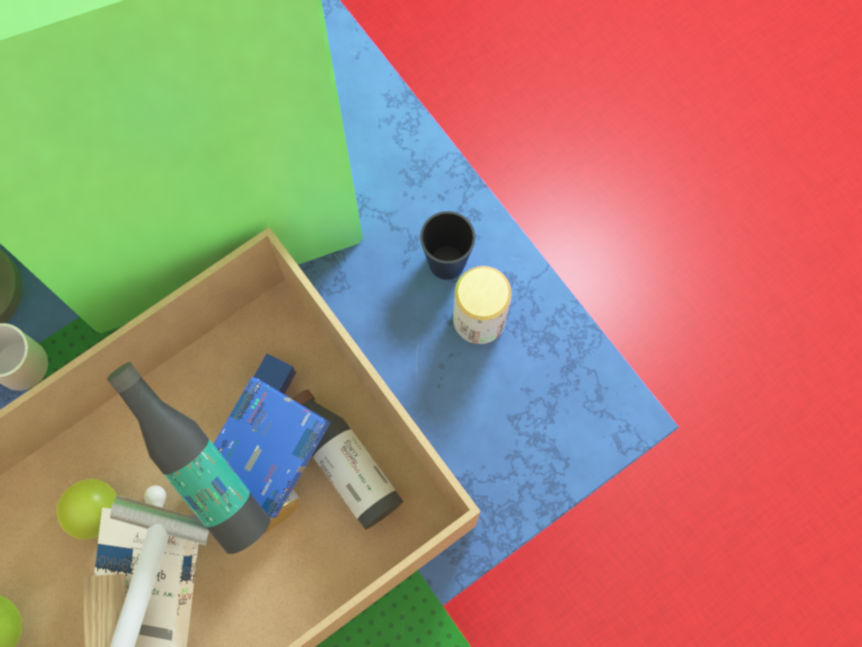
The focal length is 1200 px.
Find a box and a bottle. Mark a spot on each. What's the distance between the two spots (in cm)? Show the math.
Box: pixel (269, 443), depth ~ 136.0 cm
Bottle: pixel (192, 465), depth ~ 124.7 cm
Offset in the image plane ~ 6.6 cm
Depth offset = 136.0 - 124.7 = 11.3 cm
Total distance = sqrt(offset in the image plane**2 + depth offset**2) = sqrt(6.6**2 + 11.3**2) = 13.1 cm
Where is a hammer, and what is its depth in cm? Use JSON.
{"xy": [149, 556], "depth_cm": 130.1}
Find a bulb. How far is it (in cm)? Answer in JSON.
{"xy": [155, 496], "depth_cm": 142.8}
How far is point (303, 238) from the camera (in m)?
1.451
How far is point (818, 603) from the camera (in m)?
2.007
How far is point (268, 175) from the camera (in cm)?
124.1
